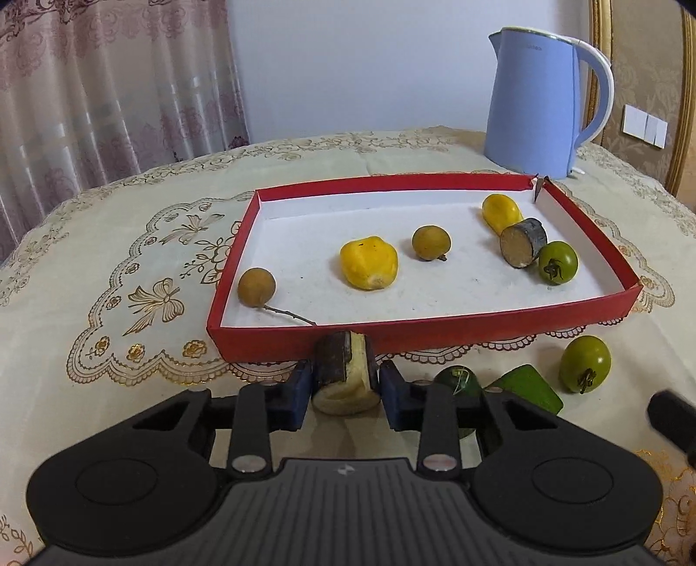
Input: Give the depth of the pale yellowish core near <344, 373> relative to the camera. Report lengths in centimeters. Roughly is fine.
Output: 14 centimeters
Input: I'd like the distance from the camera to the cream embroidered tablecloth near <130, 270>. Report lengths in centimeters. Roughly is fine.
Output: 28 centimeters
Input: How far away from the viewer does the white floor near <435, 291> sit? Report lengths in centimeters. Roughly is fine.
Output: 23 centimeters
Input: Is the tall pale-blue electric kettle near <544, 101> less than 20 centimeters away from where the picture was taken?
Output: no
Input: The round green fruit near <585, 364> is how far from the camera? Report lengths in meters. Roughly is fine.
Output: 0.14 meters
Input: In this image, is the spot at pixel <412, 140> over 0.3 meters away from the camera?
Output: yes
